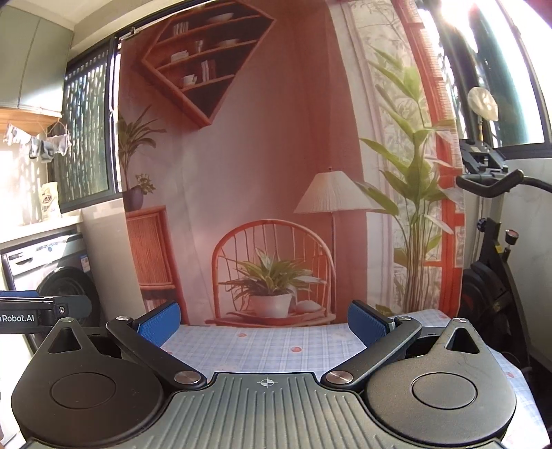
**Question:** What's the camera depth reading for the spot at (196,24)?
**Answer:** 69.2 cm

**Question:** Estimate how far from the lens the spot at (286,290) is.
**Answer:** 84.3 cm

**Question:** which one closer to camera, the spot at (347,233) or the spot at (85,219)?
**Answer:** the spot at (347,233)

